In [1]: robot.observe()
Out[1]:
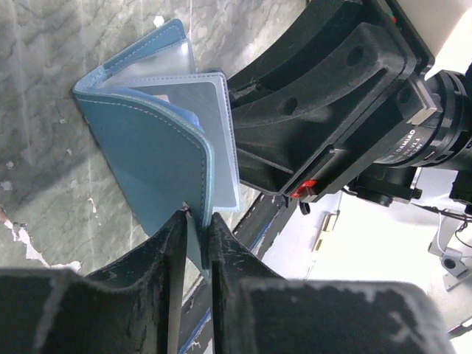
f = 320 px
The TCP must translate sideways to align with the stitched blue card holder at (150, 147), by 2.0 cm left.
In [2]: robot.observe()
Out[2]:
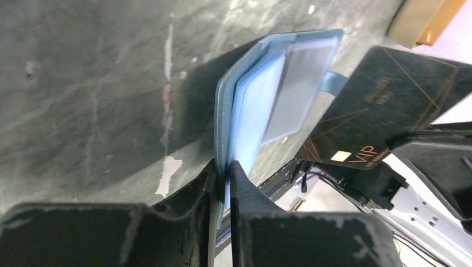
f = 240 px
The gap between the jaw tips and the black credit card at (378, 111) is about 8.9 cm.
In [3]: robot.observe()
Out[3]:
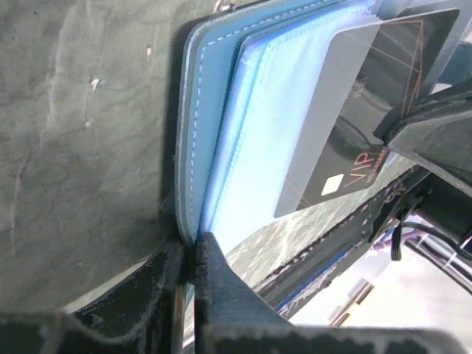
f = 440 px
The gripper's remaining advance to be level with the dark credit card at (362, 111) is 4.4 cm.
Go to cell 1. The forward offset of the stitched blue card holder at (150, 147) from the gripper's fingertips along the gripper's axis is 1.5 cm.
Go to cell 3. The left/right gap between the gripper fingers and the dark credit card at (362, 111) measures 6.2 cm right.
